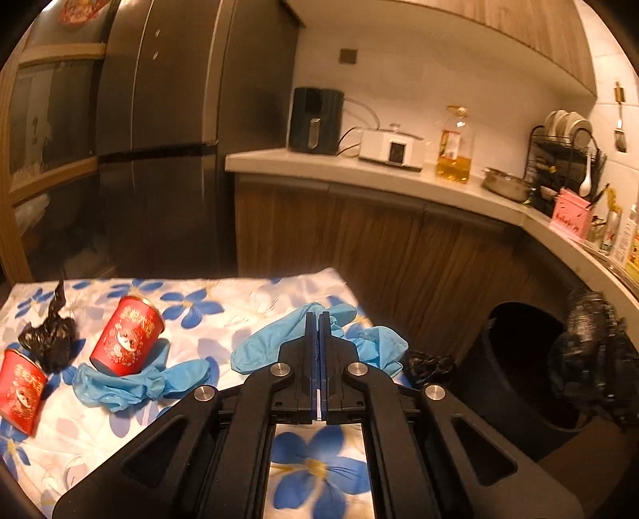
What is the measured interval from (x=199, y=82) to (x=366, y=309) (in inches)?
36.40

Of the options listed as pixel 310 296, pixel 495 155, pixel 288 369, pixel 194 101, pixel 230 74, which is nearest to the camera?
pixel 288 369

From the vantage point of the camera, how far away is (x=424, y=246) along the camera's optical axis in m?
0.716

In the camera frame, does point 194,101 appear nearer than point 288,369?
No

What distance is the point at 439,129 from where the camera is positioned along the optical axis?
0.982m

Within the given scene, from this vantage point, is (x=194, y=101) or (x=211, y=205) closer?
(x=194, y=101)

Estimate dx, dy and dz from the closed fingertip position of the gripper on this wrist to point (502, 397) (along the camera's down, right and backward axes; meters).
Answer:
(0.090, 0.170, -0.022)

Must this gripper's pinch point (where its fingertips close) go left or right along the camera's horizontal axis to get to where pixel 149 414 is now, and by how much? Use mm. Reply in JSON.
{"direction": "left", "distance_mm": 158}

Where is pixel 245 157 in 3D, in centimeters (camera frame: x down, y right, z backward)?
(-33.0, -22.9, -71.0)

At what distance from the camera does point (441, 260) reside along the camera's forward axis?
722 mm

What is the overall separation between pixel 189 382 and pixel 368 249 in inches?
25.85

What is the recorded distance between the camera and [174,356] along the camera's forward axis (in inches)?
9.04

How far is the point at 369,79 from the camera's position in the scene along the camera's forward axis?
949 mm

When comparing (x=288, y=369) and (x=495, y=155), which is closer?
(x=288, y=369)

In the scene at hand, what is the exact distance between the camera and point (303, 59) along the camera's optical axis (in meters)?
0.958

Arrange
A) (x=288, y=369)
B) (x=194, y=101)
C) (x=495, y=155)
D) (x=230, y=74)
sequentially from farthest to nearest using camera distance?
(x=495, y=155), (x=230, y=74), (x=194, y=101), (x=288, y=369)

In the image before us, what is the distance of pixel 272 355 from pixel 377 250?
26.26 inches

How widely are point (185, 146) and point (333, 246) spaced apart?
565mm

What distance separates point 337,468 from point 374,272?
677 mm

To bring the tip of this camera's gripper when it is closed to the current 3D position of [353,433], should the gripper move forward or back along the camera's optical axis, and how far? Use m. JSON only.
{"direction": "forward", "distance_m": 0.059}

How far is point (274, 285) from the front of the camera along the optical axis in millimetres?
408

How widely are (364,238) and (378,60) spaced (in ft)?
3.080

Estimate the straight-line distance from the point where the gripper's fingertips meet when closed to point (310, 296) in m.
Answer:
0.262

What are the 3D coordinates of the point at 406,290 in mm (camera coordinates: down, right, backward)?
(97, 302, -797)

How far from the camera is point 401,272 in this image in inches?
30.44

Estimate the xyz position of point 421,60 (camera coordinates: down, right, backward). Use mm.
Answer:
(-989, 512, -835)

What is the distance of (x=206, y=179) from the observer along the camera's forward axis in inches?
25.88
